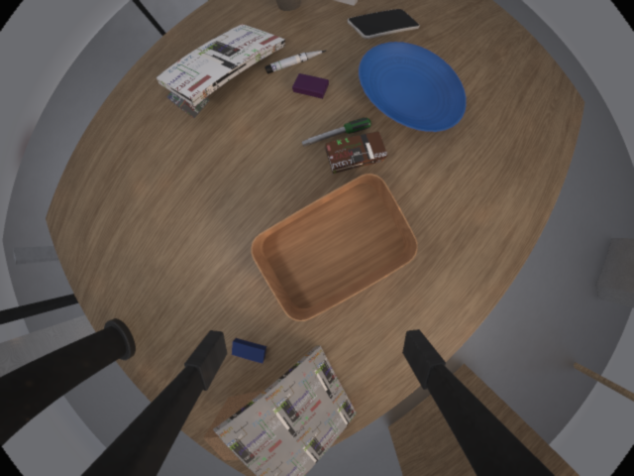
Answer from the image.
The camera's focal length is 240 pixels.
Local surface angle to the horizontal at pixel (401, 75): 0°
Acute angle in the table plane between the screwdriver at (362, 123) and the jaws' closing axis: 21°
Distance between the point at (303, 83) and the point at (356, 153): 0.144 meters
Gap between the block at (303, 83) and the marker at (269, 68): 0.032 meters
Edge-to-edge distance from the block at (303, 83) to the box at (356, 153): 0.087 meters
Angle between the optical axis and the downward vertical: 2°
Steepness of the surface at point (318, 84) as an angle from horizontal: 1°
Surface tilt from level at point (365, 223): 0°
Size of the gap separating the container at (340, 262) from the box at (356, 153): 0.022 meters
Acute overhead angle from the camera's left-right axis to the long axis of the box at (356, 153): 15°
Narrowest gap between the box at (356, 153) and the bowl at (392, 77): 0.026 meters
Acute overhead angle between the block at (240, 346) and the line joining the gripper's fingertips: 11°
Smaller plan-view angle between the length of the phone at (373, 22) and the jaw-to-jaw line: 28°
